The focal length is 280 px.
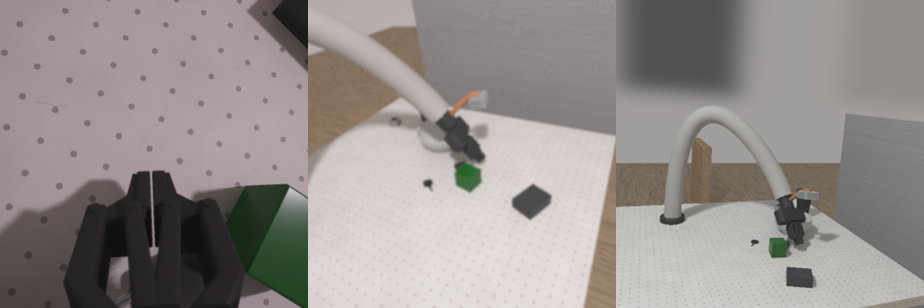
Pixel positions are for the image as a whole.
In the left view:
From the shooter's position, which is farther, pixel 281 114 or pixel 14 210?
pixel 281 114

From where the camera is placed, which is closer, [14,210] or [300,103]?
[14,210]

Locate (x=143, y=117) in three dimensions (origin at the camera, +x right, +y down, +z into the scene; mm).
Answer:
(-6, -22, 174)

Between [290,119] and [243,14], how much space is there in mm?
78

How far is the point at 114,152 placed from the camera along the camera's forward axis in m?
0.169

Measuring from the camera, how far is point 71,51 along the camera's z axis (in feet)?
0.568

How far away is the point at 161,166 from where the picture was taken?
17.2cm

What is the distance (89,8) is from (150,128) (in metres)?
0.084

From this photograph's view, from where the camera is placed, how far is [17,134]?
0.533ft

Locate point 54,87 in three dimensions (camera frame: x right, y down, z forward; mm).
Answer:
(-59, -39, 169)

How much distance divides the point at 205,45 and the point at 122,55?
0.182 feet

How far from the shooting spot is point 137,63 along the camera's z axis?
0.178m

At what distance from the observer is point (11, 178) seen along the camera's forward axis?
6.26 inches

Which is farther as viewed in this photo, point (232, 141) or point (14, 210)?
point (232, 141)

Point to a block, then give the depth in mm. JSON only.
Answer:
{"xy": [293, 244], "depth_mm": 129}

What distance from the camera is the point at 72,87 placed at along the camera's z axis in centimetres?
17.0

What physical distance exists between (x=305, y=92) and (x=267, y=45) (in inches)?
1.62

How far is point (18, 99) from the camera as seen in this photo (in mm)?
165
